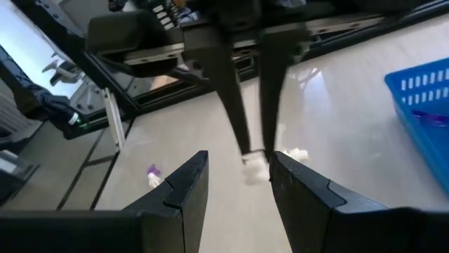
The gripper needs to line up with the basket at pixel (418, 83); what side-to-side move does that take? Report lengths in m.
Right by 0.223 meters
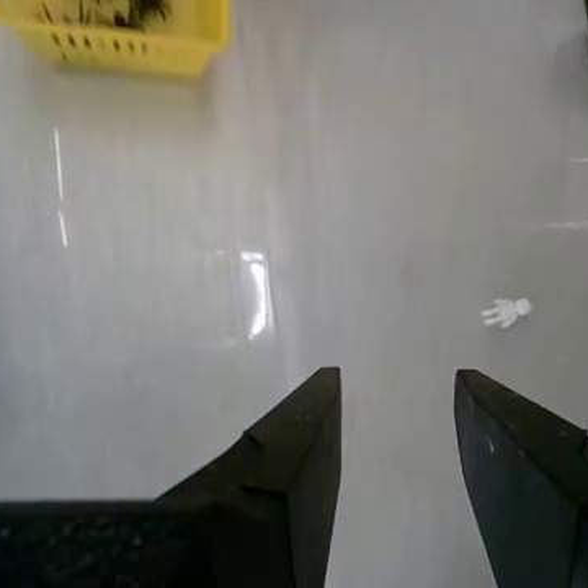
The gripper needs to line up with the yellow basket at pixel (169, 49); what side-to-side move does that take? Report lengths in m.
Left by 0.107 meters
